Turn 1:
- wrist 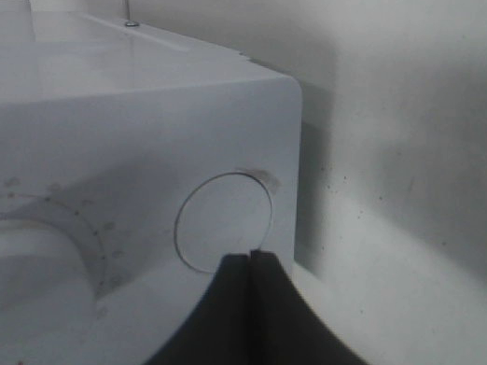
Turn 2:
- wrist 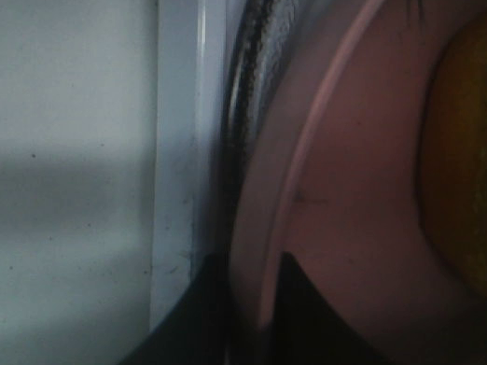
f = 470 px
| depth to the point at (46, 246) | 160 mm. |
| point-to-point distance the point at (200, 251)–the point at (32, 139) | 74 mm. |
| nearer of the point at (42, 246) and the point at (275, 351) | The point at (275, 351). |
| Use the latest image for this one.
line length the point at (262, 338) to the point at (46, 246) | 102 mm. |
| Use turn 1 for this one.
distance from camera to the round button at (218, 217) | 155 mm. |
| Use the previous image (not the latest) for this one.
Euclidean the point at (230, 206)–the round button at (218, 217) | 5 mm. |
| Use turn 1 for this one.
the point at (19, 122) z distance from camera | 116 mm. |
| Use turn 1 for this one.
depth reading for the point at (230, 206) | 156 mm. |
